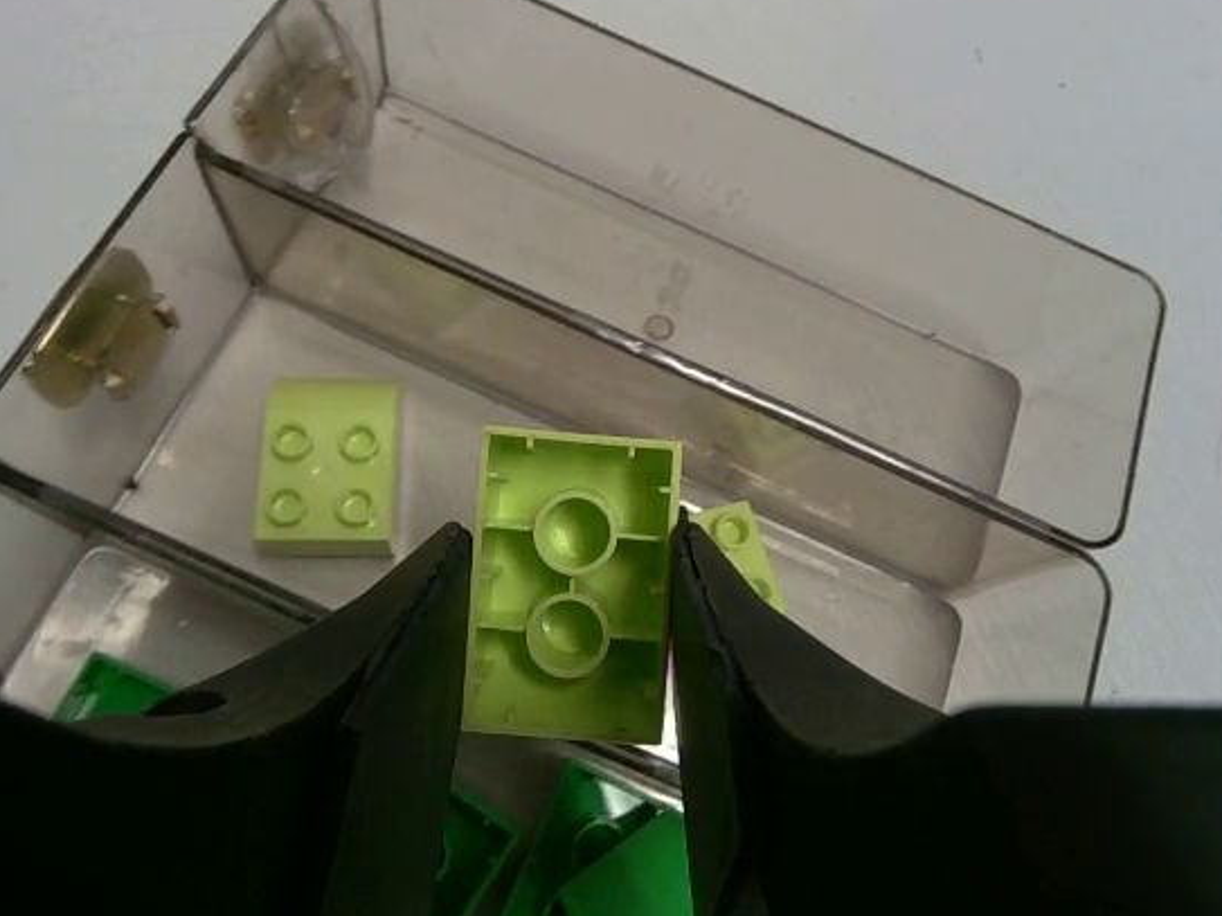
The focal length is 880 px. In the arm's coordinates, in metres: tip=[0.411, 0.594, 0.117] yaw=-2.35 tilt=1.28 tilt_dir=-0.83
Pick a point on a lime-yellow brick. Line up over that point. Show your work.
Lime-yellow brick: at (572, 611)
Going straight down, the gripper lands at: (571, 545)
Offset right in the image ≈ -0.001 m
Offset up in the image ≈ -0.012 m
Image right, in the arm's axes = (cos(yaw), sin(yaw)) = (cos(-2.35), sin(-2.35)) = (-0.703, -0.711)
Image up, in the arm's axes = (-sin(yaw), cos(yaw)) = (0.711, -0.703)
Move = offset right · image right + offset up · image up = -0.001 · (-0.703, -0.711) + (-0.012) · (0.711, -0.703) = (-0.008, 0.009) m
New position = tip + move = (0.411, 0.594) + (-0.008, 0.009) = (0.403, 0.603) m
Length of the move = √((-0.008)² + 0.009²) = 0.012 m
Lined up to begin with (within 0.02 m)? 0.012 < 0.02, so yes
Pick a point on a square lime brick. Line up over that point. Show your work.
Square lime brick: at (329, 464)
Going straight down, the gripper lands at: (571, 545)
Offset right in the image ≈ -0.051 m
Offset up in the image ≈ 0.035 m
Image right, in the arm's axes = (cos(yaw), sin(yaw)) = (cos(-2.35), sin(-2.35)) = (-0.703, -0.711)
Image up, in the arm's axes = (-sin(yaw), cos(yaw)) = (0.711, -0.703)
Move = offset right · image right + offset up · image up = -0.051 · (-0.703, -0.711) + 0.035 · (0.711, -0.703) = (0.061, 0.012) m
New position = tip + move = (0.411, 0.594) + (0.061, 0.012) = (0.472, 0.606) m
Length of the move = √(0.061² + 0.012²) = 0.062 m
Lined up to begin with (within 0.02 m)? 0.062 ≥ 0.02, so no
